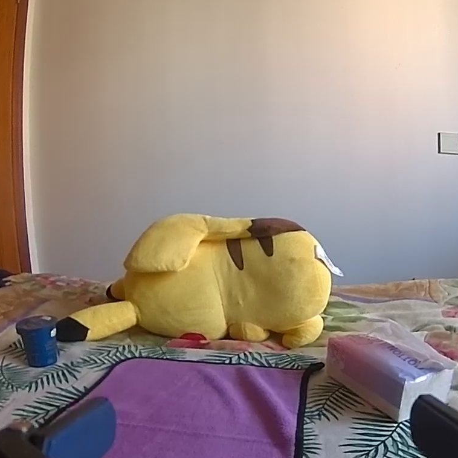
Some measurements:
(1) To swap the places of the blue cup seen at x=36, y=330 and the tissue pack, which way in the image must the tissue pack move, left or right?
Solution: left
(2) If every pixel's y is replaced by the image height minus y, which side of the tissue pack does the blue cup land on, left or right?
Solution: left
(3) In a depth map from this camera where larger values mean farther, would the tissue pack have a smaller value than the yellow plush toy?
Solution: yes
